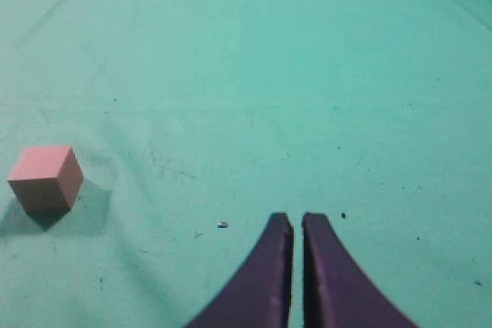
(1) How far is the cube block from the end effector fingertips?
A: 4.2 inches
B: 8.5 inches
Solution: B
